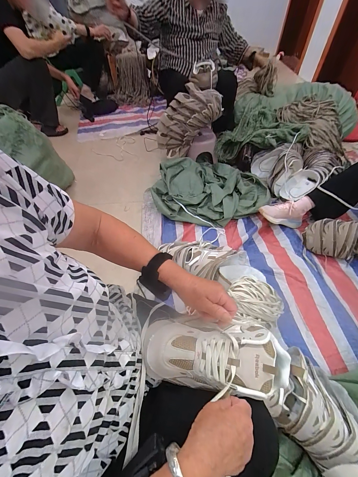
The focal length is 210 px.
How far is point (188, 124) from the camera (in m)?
1.124
